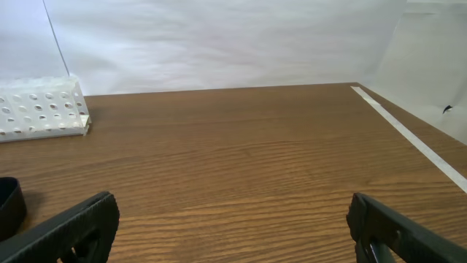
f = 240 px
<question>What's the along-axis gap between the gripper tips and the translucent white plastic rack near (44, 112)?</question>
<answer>25.1 centimeters</answer>
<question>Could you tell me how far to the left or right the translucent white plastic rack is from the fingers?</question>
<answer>32.3 centimeters left</answer>
